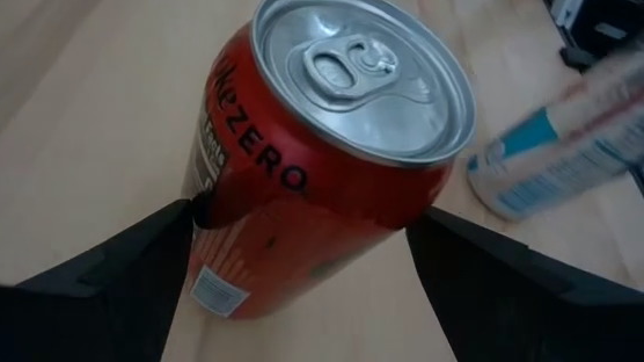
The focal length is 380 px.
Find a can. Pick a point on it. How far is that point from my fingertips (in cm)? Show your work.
Where the fingertips would meet: at (310, 222), depth: about 11.0 cm
Can: at (336, 120), depth: about 7.6 cm
Ahead = object depth - fingertip depth = 7.6 - 11.0 = -3.4 cm
Right of the fingertips: about 0.2 cm
Down from the fingertips: about -2.6 cm
Distance = sqrt(ahead^2 + right^2 + down^2) = sqrt((-3.4)^2 + 0.2^2 + (-2.6)^2) = 4.3 cm
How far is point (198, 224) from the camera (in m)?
0.106
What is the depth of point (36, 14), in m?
0.218
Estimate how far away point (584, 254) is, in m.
0.251
